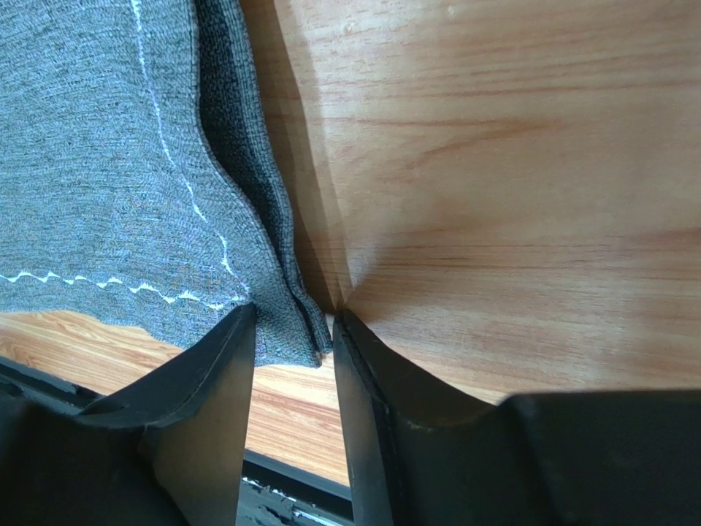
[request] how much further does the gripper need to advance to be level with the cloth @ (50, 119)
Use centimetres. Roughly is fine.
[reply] 5 cm more.
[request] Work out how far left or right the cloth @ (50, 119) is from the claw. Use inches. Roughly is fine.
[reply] Roughly 3 in left for the cloth @ (50, 119).
